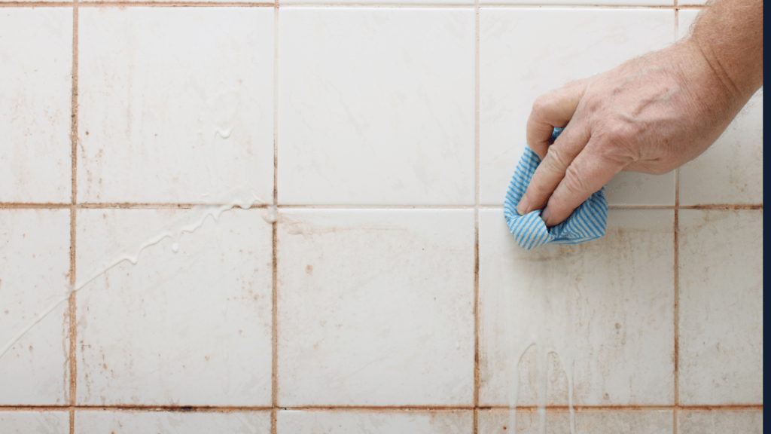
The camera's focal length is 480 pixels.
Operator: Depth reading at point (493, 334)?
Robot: 37.1 centimeters
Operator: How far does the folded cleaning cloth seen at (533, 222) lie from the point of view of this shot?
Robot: 34.3 centimeters
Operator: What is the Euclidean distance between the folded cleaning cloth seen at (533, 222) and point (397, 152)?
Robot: 11.4 centimeters
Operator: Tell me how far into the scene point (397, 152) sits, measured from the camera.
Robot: 37.1 centimeters
